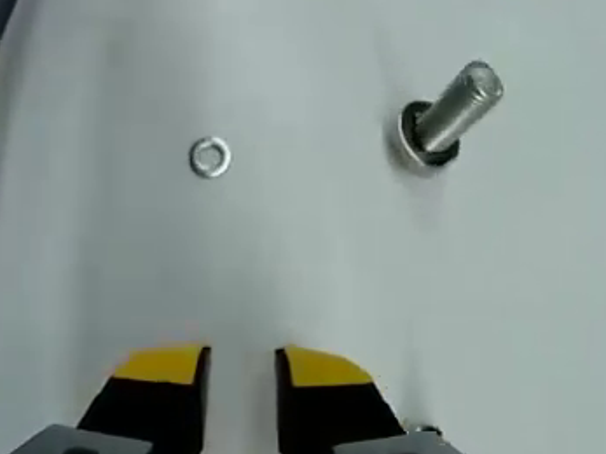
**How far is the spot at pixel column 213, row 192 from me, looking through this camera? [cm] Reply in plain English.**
Roughly 16.0 centimetres from the viewpoint.

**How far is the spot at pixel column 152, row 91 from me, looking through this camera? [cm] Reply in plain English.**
Roughly 16.5 centimetres from the viewpoint.

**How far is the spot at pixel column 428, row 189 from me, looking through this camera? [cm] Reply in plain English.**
Roughly 18.2 centimetres from the viewpoint.

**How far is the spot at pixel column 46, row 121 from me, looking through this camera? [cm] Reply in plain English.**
Roughly 15.1 centimetres from the viewpoint.

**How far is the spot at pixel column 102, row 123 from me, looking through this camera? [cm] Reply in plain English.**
Roughly 15.7 centimetres from the viewpoint.

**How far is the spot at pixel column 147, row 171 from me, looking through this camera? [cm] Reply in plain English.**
Roughly 15.6 centimetres from the viewpoint.

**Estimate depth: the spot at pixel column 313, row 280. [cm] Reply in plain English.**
I'd estimate 16.1 centimetres.

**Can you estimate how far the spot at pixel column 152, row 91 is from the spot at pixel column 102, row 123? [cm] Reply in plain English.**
Close to 3.0 centimetres.

